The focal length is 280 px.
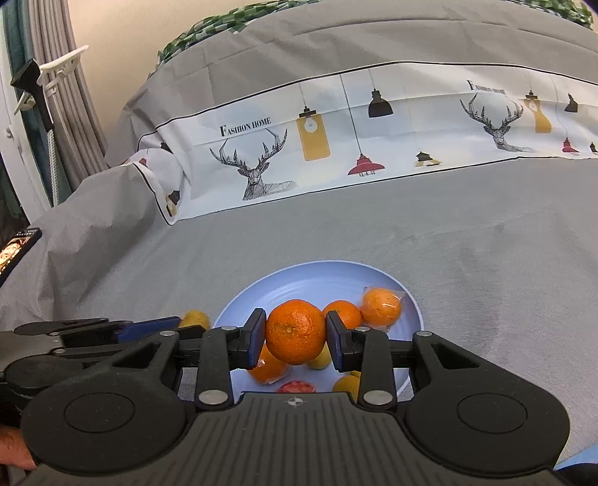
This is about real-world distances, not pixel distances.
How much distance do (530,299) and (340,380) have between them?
0.691 ft

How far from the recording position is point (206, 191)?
67.6 cm

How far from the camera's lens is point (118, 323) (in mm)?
177

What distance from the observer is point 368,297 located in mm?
245

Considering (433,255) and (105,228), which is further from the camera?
(105,228)

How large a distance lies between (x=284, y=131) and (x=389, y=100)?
0.849ft

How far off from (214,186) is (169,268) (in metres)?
0.299

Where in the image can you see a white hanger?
(56, 67)

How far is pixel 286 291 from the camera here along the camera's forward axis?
31.7 centimetres

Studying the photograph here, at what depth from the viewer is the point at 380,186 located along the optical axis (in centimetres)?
50.1

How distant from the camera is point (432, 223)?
1.188 feet

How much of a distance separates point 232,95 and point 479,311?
679 mm

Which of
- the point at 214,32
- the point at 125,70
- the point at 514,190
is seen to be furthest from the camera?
the point at 125,70

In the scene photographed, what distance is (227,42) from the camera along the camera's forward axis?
0.561m

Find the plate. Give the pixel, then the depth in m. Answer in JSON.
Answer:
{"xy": [299, 279], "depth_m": 0.321}

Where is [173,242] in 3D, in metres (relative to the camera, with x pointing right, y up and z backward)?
(-0.247, 0.017, -0.528)

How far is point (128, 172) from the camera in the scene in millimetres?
501

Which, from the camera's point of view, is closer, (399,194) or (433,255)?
(433,255)

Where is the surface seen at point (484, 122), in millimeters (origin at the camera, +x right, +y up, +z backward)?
(457, 312, -510)

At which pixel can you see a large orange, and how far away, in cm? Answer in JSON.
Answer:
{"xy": [295, 331], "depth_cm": 12.5}
